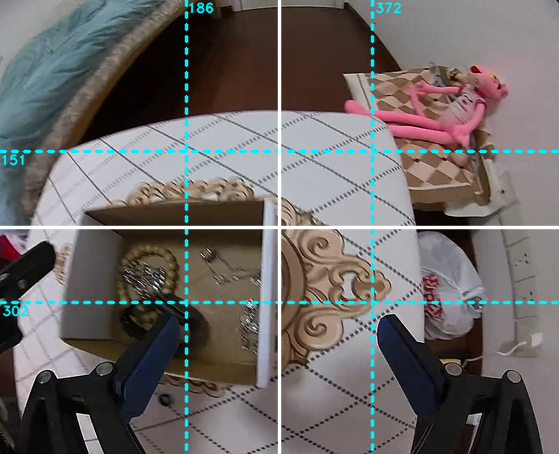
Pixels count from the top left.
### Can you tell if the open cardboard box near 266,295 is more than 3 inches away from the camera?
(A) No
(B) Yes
(B)

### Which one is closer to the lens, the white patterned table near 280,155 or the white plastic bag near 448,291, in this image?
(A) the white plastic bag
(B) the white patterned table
(B)

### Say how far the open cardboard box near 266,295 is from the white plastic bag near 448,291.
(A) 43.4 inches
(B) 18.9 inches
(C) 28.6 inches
(B)

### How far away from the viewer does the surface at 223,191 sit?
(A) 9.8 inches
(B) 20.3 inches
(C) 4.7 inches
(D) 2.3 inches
(A)

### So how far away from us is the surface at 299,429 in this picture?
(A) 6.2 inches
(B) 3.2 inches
(A)

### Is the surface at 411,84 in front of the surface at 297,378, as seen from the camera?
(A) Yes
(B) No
(B)

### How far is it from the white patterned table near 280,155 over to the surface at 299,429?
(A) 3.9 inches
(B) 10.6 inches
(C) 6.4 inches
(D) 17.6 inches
(B)

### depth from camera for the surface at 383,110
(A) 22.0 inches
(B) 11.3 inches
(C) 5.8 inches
(A)

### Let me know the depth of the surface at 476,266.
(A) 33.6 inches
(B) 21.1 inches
(B)

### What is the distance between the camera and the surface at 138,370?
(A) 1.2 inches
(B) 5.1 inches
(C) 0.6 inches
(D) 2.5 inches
(D)

